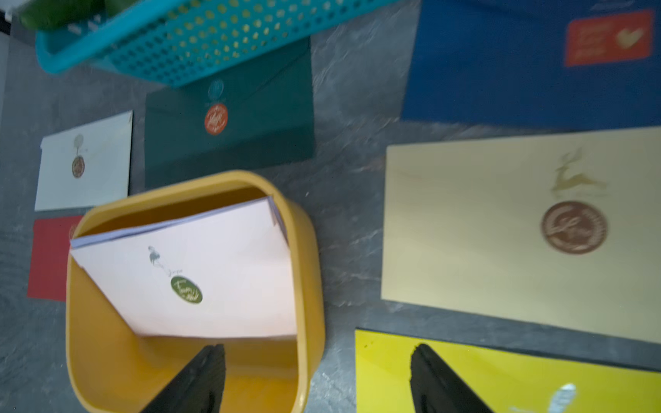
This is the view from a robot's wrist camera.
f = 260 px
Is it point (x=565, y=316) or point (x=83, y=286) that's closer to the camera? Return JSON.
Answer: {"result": "point (x=565, y=316)"}
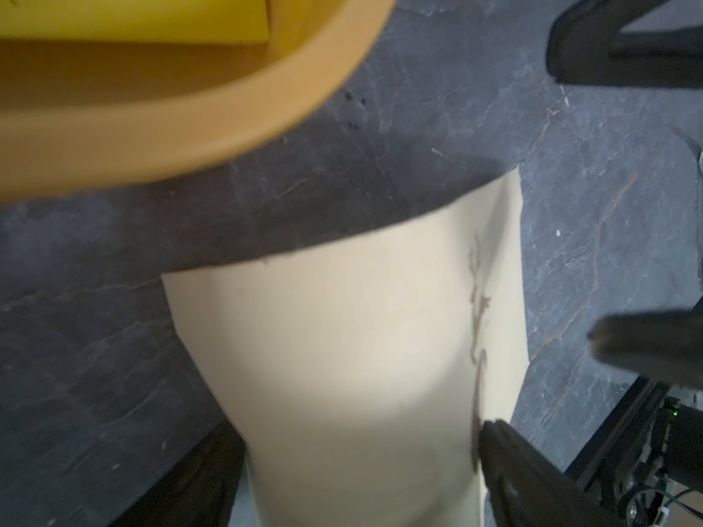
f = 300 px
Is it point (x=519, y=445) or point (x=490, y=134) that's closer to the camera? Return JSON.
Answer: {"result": "point (x=519, y=445)"}
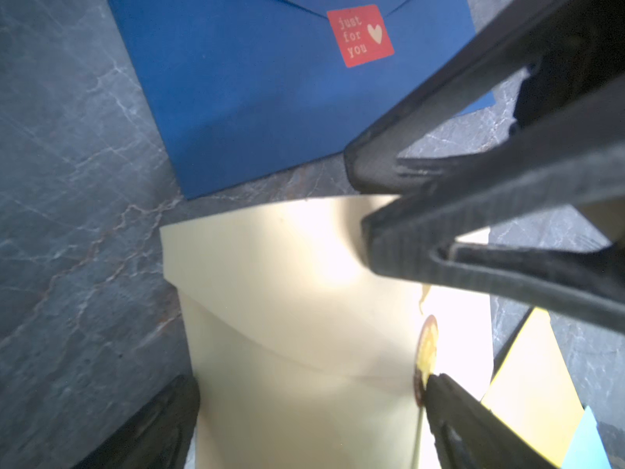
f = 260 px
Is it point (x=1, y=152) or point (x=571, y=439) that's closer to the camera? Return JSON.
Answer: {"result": "point (x=1, y=152)"}
